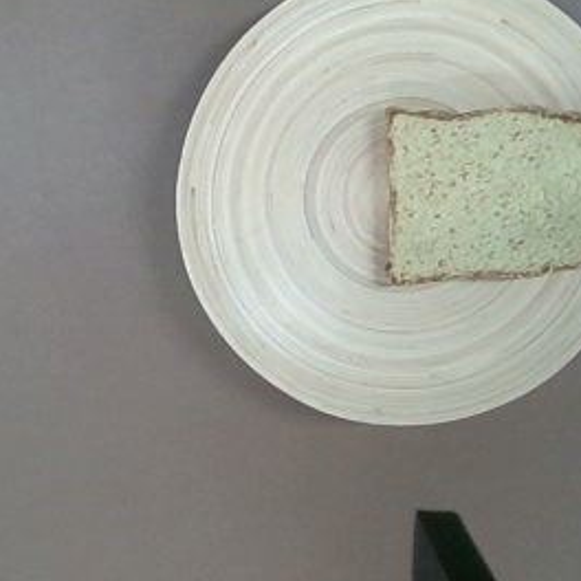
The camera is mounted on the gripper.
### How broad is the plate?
In reality, the plate is 12.0 in wide.

